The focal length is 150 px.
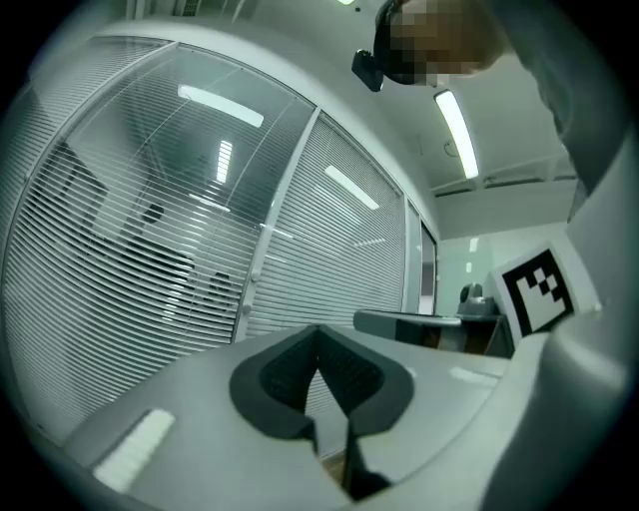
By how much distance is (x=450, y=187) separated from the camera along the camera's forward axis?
229.9cm

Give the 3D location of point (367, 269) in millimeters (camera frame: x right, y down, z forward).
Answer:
(287, 94, 879)

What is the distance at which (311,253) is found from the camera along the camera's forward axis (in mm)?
651

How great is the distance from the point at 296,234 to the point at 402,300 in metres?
0.996

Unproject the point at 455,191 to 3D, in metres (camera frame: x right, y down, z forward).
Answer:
(2.748, -1.287, 2.307)

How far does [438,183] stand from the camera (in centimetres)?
239.6

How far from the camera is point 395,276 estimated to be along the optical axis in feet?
3.586

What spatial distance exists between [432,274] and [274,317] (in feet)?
8.143

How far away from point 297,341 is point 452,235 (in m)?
3.156

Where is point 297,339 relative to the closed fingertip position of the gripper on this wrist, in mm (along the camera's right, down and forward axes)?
(-22, -2, -27)

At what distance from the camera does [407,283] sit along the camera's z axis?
1.161 m

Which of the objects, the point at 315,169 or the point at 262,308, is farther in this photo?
the point at 315,169

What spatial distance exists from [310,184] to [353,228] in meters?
0.345

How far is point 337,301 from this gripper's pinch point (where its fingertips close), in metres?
0.629

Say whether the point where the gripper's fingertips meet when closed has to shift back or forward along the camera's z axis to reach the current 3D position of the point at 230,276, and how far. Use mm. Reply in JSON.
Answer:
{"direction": "forward", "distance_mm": 337}

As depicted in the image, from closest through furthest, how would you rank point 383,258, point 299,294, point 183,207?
point 183,207 < point 299,294 < point 383,258

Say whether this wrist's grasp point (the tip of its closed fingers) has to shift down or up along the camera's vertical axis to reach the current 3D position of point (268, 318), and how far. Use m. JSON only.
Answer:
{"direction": "down", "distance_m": 0.179}

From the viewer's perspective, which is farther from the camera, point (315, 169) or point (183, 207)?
point (315, 169)

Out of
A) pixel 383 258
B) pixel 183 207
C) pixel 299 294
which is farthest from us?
pixel 383 258

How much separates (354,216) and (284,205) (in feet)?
1.466

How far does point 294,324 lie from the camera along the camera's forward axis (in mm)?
560

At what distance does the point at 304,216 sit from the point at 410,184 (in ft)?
5.646

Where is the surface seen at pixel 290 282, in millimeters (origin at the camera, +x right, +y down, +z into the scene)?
(-118, 112, 576)

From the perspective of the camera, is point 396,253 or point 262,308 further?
point 396,253

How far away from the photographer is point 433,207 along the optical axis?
2285 mm

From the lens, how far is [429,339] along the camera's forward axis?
0.272ft

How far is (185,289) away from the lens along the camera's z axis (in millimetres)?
357
